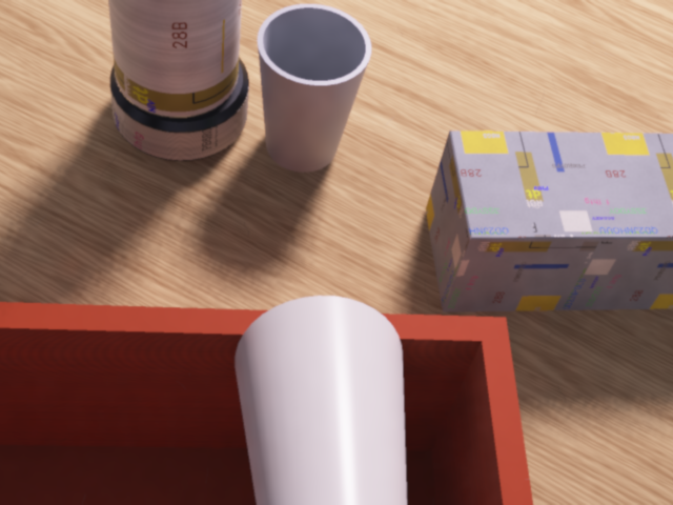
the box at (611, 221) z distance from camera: 55.1 cm.
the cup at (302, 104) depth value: 58.2 cm.
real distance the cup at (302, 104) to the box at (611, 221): 18.3 cm.
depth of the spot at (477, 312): 59.7 cm.
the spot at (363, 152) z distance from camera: 65.8 cm.
